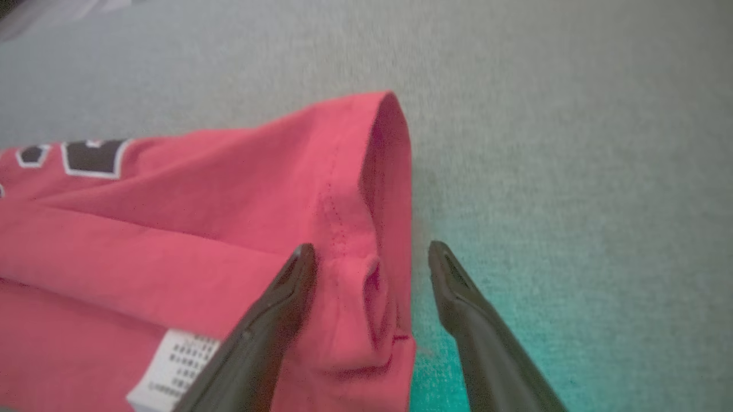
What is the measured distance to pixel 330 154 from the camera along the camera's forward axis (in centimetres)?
10.2

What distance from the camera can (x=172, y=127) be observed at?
0.16 metres

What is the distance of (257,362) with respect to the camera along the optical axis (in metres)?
0.07

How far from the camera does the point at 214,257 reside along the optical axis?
0.352 ft

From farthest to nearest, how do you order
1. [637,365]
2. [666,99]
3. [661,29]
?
1. [661,29]
2. [666,99]
3. [637,365]

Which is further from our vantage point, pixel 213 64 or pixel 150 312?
pixel 213 64

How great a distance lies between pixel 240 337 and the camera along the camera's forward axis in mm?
70

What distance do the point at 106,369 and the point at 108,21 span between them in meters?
0.34

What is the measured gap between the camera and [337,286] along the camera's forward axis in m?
0.10

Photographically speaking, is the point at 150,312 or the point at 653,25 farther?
the point at 653,25

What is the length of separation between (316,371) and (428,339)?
4.1cm

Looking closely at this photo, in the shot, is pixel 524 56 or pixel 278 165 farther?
pixel 524 56

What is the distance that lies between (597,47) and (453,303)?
177 millimetres

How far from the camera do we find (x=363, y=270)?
0.09 metres

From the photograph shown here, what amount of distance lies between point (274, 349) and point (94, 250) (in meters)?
0.10

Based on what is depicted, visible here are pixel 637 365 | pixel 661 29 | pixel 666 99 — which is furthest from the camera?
pixel 661 29

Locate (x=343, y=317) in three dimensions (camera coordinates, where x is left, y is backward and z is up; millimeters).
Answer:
(8, -91, -29)

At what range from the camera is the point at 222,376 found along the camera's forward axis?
0.200ft

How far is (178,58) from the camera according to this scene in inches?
7.49

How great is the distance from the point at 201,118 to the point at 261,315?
5.33 inches

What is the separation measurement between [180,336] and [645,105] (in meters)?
0.23

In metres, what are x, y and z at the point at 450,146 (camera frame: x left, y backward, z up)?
(-0.039, -0.132, 0.039)

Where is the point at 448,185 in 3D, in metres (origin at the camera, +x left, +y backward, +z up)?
(-0.036, -0.124, 0.019)
